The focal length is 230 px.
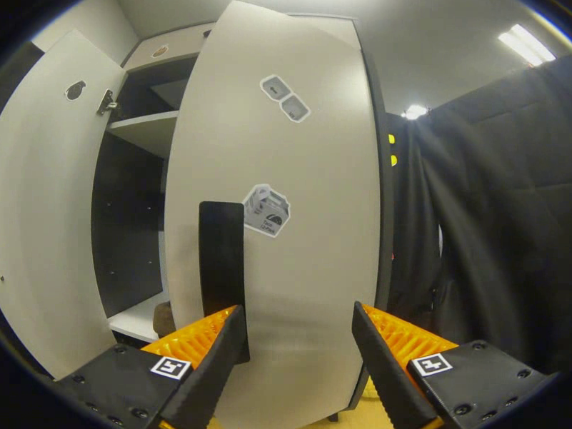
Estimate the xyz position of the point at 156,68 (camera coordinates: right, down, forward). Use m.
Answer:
(-0.288, -0.359, 0.338)

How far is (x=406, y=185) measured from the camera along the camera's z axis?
44.11 inches

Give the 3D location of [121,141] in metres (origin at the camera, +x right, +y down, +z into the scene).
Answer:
(-0.362, -0.177, 0.378)

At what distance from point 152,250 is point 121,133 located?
352mm

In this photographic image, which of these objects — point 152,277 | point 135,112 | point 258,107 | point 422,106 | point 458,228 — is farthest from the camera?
point 422,106

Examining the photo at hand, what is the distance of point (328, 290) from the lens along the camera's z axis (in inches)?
10.17

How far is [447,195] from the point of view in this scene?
0.903 meters

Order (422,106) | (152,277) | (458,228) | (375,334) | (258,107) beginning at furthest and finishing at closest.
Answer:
(422,106) → (458,228) → (152,277) → (258,107) → (375,334)

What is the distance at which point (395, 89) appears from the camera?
1109 mm

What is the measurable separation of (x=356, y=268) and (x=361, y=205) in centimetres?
9.0

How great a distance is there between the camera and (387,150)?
0.282 metres

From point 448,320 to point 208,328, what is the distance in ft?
3.794

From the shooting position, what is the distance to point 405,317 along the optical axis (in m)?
0.983

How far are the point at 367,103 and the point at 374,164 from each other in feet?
0.352

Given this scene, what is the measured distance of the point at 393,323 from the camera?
0.352ft

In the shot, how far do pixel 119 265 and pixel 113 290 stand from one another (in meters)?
0.065

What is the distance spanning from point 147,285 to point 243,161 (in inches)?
19.28

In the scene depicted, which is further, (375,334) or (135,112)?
(135,112)

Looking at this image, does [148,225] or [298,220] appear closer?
[298,220]

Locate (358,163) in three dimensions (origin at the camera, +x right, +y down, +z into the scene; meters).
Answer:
(0.091, -0.074, 0.271)

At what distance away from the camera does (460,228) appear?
80.8 centimetres

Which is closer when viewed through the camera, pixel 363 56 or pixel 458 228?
pixel 363 56

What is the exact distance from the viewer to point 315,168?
10.17 inches
